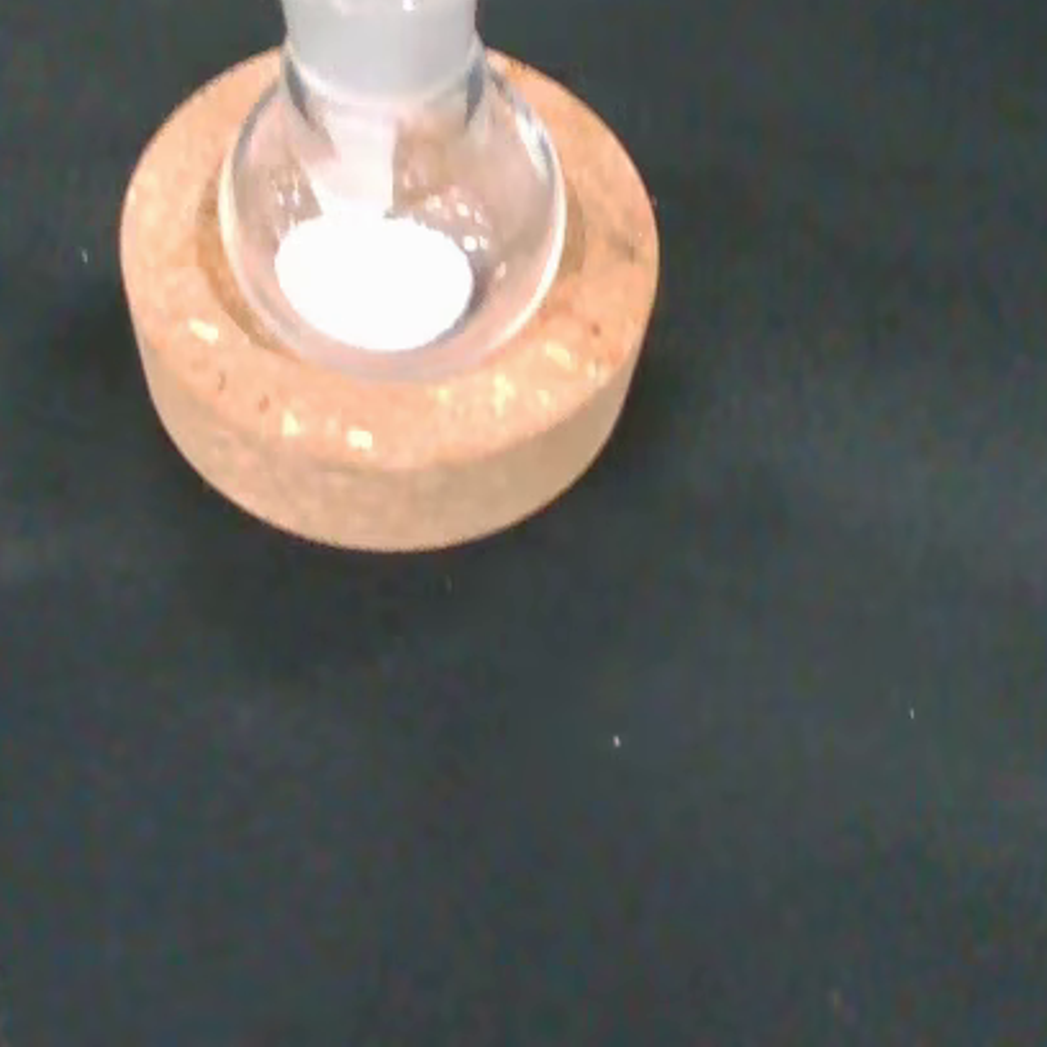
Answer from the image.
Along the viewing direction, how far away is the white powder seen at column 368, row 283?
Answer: 9 in
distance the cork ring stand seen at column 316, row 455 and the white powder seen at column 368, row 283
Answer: 1 in
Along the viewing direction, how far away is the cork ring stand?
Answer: 8 in
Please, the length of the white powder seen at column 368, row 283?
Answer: 1 in
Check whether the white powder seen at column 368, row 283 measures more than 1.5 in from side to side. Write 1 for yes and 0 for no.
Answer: 0
